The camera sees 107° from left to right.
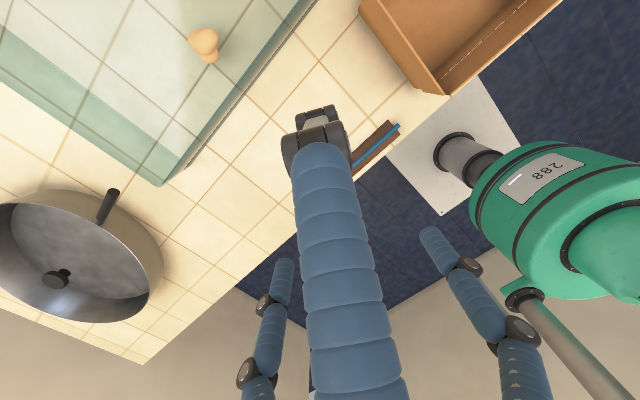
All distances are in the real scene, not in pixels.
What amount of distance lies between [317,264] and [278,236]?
2.247 feet

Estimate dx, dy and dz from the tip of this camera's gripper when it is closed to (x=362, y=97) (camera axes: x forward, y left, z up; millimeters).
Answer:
(358, -76, 241)

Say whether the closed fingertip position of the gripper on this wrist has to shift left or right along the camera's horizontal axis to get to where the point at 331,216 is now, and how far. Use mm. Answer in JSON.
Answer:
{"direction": "left", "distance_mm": 16}

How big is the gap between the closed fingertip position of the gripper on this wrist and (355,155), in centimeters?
43.9

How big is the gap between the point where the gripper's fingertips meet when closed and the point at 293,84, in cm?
44.1

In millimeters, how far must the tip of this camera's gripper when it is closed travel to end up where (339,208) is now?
126

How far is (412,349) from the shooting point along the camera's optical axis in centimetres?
177.8

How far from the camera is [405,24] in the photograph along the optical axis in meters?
0.468

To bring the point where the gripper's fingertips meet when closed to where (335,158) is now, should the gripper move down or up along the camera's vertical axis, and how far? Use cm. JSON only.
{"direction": "up", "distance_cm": 2.2}

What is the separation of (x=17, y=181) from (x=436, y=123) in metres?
1.423

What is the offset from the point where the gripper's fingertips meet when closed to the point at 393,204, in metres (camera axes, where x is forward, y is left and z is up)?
(1.463, -0.486, -0.019)

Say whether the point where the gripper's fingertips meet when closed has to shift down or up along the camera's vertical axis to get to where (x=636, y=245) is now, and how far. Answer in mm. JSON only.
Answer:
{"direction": "down", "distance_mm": 70}

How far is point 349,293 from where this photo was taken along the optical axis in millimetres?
42

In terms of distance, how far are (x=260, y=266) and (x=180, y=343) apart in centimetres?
67.8

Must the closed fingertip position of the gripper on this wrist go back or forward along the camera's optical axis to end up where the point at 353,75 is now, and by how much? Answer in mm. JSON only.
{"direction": "forward", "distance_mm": 338}

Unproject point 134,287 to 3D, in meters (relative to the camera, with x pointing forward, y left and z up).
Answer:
(0.803, 0.625, -0.295)

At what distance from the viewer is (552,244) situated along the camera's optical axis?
1.693ft

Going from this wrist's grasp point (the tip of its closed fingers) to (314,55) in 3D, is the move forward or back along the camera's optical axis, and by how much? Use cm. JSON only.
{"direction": "forward", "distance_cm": 32.0}

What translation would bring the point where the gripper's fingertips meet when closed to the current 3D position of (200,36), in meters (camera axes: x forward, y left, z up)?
(0.250, 0.232, 0.304)

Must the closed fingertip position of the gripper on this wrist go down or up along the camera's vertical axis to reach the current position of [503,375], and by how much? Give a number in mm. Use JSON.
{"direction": "down", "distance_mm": 60}
